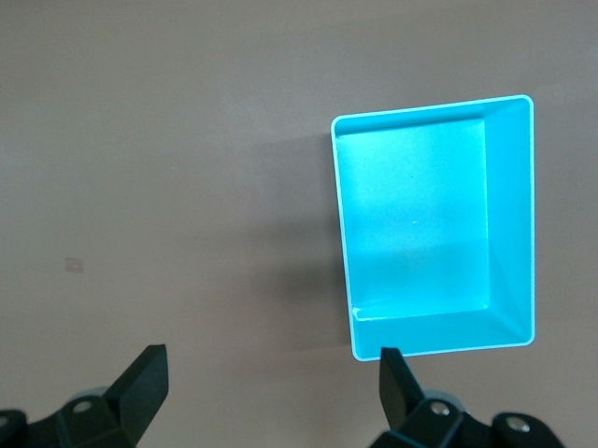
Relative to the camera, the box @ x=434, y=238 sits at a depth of 55.4 centimetres.
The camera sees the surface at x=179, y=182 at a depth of 55.0 centimetres.
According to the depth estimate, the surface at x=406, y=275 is 56.5 centimetres from the camera.
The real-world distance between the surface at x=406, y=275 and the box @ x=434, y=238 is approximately 7.2 centimetres.
